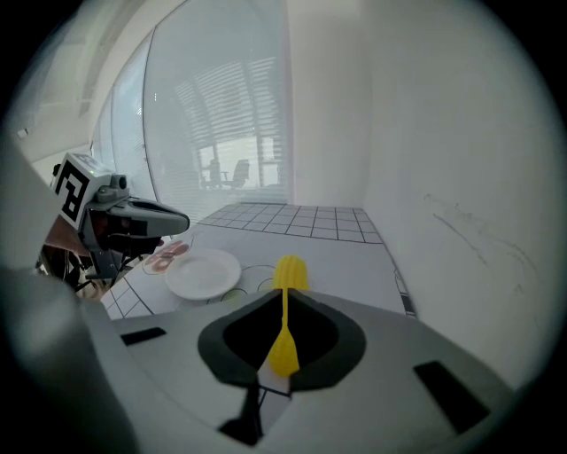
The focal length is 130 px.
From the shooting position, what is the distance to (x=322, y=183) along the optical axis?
0.47 m

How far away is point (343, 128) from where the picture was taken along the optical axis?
366mm

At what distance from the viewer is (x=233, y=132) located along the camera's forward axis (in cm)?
48.7

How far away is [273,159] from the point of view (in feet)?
1.65

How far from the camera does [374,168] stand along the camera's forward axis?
13.96 inches

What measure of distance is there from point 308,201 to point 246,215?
0.796ft

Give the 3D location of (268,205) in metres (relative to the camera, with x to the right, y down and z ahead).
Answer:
(-0.063, -0.082, 0.554)

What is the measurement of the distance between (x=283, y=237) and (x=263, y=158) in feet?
1.18

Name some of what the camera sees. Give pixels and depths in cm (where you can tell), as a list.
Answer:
- plate (204, 272): 23.1 cm
- corn cob (290, 269)

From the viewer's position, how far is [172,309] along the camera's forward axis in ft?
0.53

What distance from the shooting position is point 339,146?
397 millimetres

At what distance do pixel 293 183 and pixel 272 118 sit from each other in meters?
0.27

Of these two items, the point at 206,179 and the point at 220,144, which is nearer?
the point at 220,144

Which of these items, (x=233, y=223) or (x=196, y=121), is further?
(x=196, y=121)

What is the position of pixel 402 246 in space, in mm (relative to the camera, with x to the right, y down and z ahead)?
(226, 41, 203)

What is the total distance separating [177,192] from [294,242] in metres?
0.86

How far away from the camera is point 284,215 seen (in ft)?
1.47

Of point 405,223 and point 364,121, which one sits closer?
point 405,223
